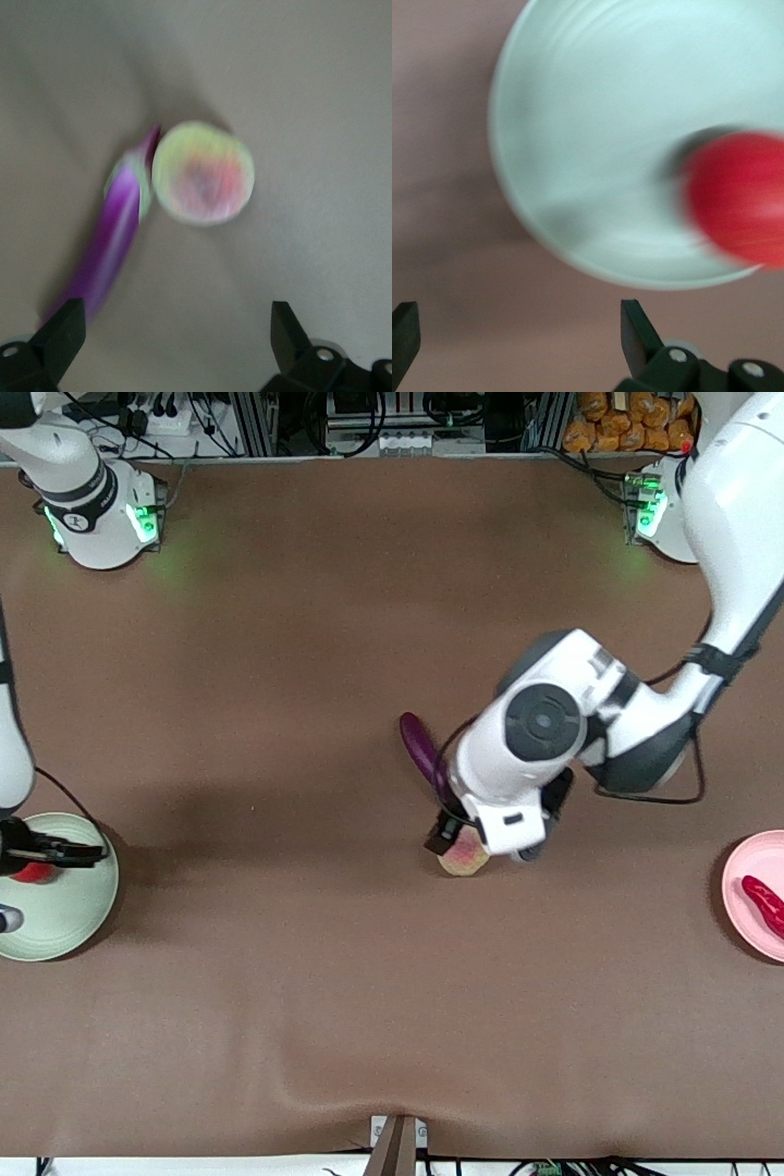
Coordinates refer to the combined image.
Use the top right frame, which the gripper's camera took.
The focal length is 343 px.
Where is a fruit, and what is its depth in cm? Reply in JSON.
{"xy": [758, 200], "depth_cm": 16.4}
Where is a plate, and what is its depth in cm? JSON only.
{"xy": [592, 128], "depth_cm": 22.4}
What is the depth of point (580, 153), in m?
0.231
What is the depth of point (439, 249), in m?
0.287
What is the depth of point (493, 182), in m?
0.255
